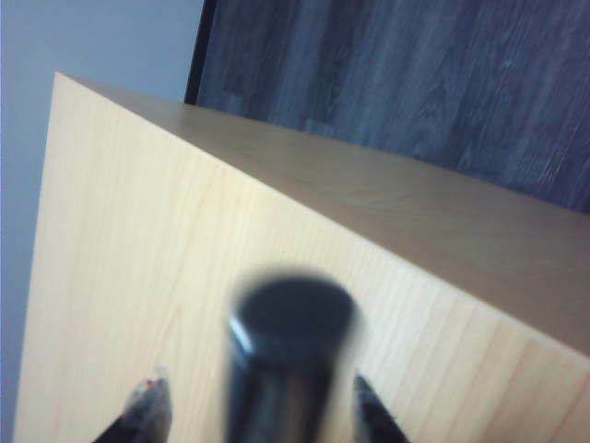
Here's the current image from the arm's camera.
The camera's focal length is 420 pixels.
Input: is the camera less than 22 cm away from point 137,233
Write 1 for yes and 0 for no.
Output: 0
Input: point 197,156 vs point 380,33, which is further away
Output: point 380,33
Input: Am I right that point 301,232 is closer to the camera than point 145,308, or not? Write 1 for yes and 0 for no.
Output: 1
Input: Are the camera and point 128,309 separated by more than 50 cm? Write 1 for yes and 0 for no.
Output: 0
